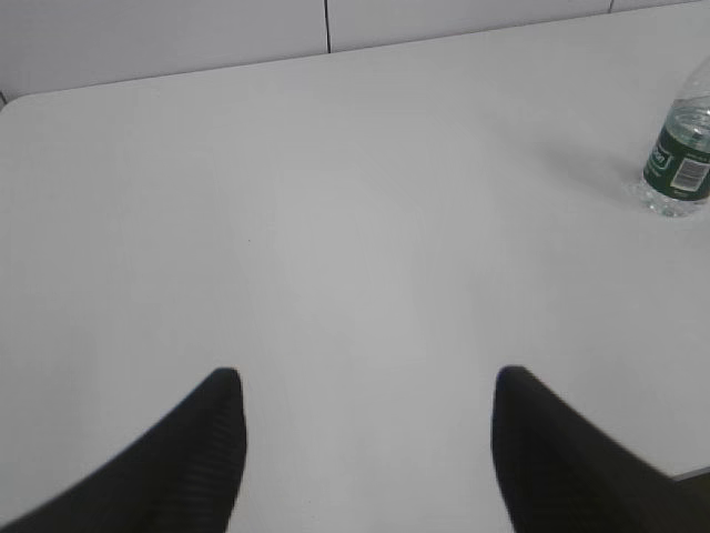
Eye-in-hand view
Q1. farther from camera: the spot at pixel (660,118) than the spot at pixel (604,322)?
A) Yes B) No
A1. A)

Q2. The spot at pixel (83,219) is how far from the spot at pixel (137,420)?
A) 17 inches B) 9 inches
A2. B)

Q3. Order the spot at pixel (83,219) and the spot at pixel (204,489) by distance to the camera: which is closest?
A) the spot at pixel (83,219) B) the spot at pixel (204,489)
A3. B)

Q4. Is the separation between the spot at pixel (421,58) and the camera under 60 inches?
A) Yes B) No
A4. A)

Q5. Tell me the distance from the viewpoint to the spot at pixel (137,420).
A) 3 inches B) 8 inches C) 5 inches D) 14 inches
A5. D)

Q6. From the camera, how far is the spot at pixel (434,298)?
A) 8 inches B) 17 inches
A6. B)

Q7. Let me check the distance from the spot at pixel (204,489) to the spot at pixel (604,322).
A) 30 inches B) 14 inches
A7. B)

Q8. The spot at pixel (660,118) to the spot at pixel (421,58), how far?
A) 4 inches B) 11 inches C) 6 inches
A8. B)

